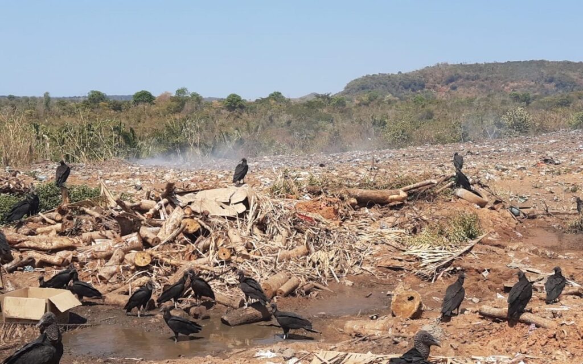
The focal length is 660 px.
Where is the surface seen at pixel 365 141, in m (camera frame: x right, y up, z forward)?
(2.83, 1.54, 25.48)

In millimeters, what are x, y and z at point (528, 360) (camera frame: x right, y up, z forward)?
(2139, -1615, 5996)

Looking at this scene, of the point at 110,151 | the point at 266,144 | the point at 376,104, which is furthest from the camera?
the point at 376,104

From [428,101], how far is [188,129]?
69.0 ft

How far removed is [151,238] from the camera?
33.1 feet

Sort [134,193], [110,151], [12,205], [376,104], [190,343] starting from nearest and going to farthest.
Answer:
1. [190,343]
2. [12,205]
3. [134,193]
4. [110,151]
5. [376,104]

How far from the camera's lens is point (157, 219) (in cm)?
1061

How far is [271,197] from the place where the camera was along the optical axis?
1271 cm

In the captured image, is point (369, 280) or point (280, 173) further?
point (280, 173)

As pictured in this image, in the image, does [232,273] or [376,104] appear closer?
[232,273]

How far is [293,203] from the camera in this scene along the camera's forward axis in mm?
12133

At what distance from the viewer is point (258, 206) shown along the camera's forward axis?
1096 cm

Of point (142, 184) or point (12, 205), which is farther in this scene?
point (142, 184)

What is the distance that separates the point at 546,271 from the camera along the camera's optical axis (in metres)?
9.97

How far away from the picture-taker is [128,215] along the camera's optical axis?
10.4m

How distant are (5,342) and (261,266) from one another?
3.78 metres

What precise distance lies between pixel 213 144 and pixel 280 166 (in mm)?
5543

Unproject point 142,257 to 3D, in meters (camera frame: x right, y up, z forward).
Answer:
(-2.13, -1.09, 9.52)

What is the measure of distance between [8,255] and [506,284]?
23.3 feet

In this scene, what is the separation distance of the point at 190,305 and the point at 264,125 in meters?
20.7

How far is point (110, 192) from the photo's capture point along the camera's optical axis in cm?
1175

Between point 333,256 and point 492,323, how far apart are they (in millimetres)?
3878

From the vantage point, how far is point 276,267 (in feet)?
32.5
